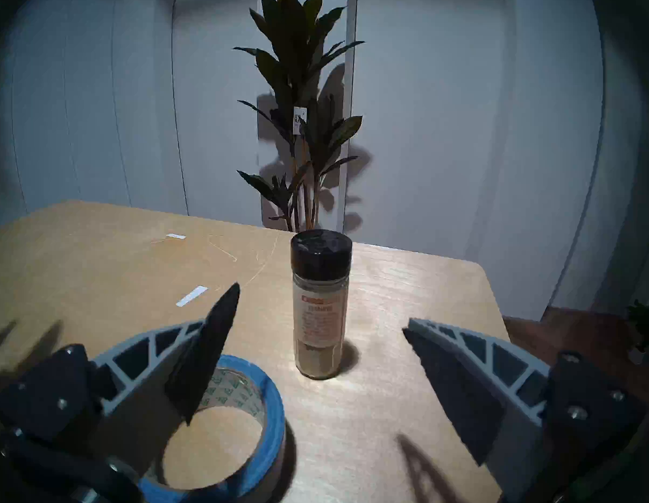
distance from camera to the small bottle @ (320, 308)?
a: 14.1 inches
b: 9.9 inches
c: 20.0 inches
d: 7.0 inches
d
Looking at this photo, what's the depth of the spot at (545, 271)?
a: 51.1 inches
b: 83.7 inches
a
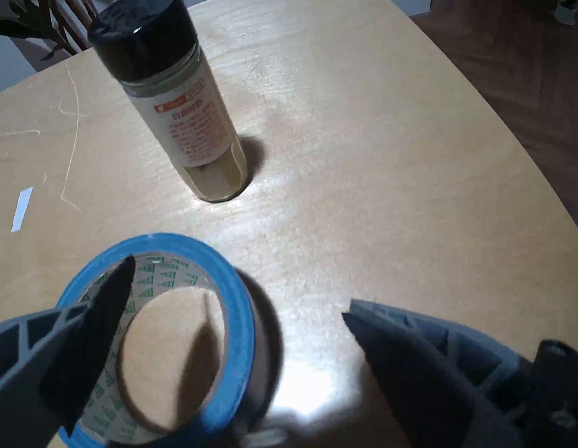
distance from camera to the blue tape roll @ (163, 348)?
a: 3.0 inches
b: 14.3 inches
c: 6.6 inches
c
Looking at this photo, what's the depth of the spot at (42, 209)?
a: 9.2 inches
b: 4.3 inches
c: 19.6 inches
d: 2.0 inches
a
